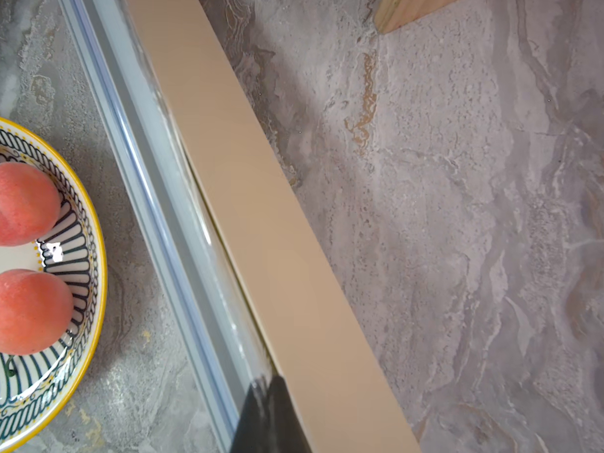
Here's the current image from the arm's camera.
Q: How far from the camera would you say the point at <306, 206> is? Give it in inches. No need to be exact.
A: About 9 in from the camera.
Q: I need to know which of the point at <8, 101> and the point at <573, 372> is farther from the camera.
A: I think the point at <573, 372>.
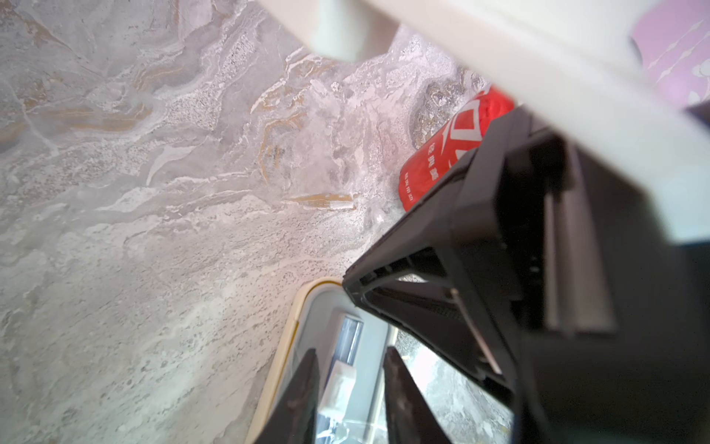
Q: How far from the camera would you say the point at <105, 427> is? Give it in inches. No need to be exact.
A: About 5 in from the camera.
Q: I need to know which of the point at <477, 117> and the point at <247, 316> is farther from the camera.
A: I think the point at <247, 316>.
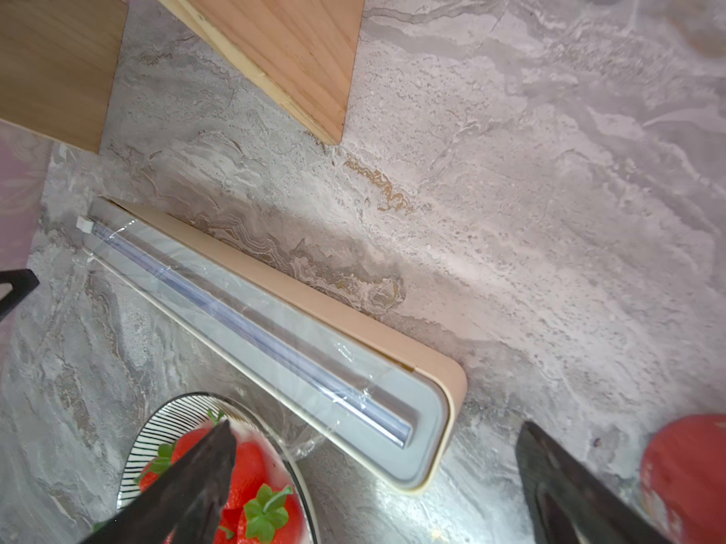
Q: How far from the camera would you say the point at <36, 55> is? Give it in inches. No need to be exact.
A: About 14 in from the camera.
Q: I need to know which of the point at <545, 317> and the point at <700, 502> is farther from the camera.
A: I think the point at <545, 317>.
